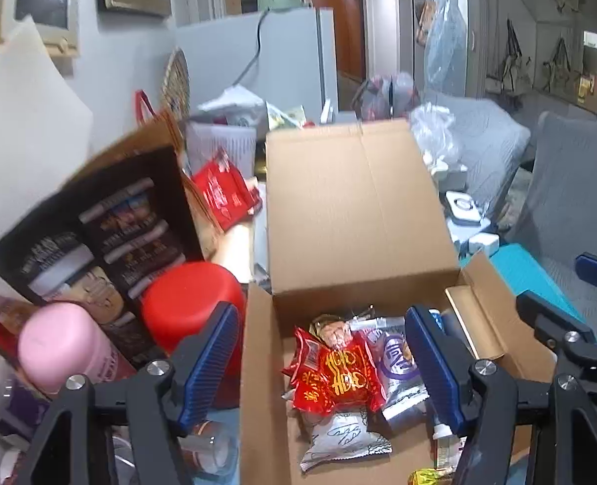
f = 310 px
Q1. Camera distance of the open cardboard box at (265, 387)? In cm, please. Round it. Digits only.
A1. 24

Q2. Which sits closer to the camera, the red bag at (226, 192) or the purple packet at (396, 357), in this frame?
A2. purple packet

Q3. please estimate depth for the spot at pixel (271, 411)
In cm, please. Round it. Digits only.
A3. 23

